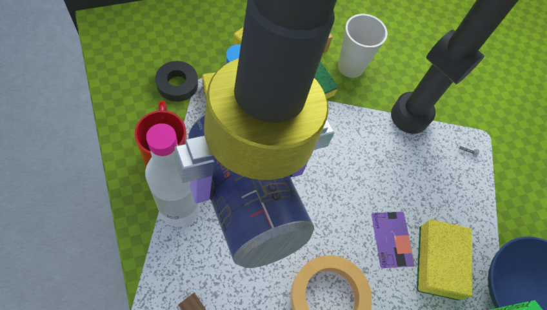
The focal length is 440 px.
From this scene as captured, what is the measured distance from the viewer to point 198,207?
64.5 centimetres

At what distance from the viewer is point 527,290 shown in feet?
2.18

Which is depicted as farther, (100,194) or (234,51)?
(100,194)

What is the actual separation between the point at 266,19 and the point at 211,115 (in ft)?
0.25

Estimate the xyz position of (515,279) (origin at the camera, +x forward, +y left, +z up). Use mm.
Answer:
(670, -366, -189)

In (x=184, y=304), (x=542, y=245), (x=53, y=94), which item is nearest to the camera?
(x=184, y=304)

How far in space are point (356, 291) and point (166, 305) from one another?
0.27 metres

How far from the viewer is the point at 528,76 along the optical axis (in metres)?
0.85

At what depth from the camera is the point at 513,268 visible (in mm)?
676

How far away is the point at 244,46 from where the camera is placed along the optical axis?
234mm

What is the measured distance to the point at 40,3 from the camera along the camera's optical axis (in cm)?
157.6

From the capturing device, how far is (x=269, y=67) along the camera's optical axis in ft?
0.75

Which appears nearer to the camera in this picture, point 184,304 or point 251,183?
point 251,183

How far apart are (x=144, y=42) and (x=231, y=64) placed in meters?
0.56

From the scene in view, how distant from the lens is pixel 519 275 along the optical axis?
2.210ft

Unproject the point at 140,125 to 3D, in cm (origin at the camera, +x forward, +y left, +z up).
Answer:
(61.9, 18.5, 4.1)

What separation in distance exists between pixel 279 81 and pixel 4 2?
1706 mm
